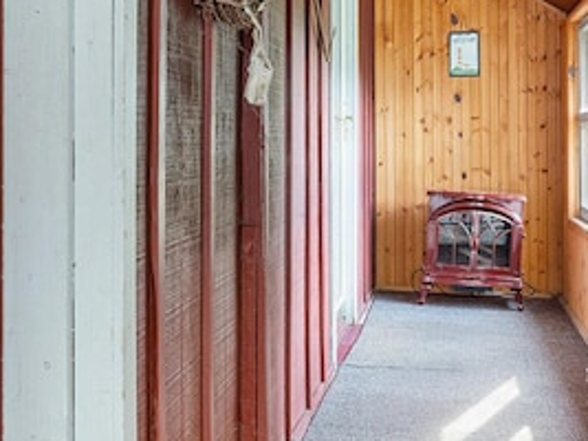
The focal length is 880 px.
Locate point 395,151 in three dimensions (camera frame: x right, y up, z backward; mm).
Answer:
(727, 494, -6291)

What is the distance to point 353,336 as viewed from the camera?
4.71 metres

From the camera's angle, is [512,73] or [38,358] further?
[512,73]

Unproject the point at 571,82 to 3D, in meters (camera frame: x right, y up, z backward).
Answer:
(1.84, 0.92, -5.72)

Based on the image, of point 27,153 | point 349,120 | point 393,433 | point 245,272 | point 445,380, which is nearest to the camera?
point 27,153

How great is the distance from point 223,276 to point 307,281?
116 centimetres

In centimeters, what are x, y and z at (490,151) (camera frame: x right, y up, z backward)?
(139, 49, -615)

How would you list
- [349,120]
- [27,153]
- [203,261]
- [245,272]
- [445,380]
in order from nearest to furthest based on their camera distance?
[27,153] → [203,261] → [245,272] → [445,380] → [349,120]

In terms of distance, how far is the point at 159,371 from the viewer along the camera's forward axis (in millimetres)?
1647

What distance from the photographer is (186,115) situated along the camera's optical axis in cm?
190

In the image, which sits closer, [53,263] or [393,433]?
[53,263]

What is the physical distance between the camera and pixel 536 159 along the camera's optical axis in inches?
239

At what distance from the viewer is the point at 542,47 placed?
6031mm

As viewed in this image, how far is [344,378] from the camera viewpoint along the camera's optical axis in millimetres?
3858

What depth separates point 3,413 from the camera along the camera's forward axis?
1.45 m

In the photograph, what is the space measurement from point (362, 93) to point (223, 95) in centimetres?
330

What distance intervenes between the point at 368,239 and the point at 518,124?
4.46 ft

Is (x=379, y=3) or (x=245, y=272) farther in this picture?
(x=379, y=3)

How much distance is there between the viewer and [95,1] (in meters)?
1.44

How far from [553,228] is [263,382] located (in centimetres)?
411

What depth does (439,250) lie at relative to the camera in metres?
5.68

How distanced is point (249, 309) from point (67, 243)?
1059 millimetres

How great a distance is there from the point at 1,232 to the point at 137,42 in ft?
1.25
